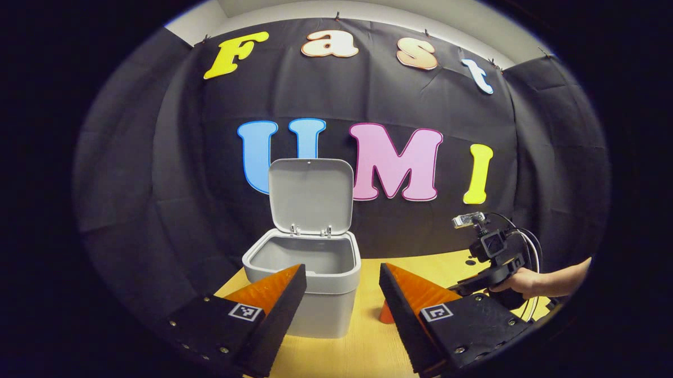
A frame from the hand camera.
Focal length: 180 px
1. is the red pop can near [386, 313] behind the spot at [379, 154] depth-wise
No.
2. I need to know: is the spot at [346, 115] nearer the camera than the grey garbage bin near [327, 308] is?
No.
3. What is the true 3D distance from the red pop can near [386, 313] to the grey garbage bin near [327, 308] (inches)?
Roughly 9.1 in in a straight line.
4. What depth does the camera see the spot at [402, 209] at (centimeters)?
That's 67.4 cm.
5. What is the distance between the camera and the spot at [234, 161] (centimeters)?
Somewhere near 62.7 cm.
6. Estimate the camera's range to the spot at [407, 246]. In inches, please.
It's roughly 28.3 in from the lens.
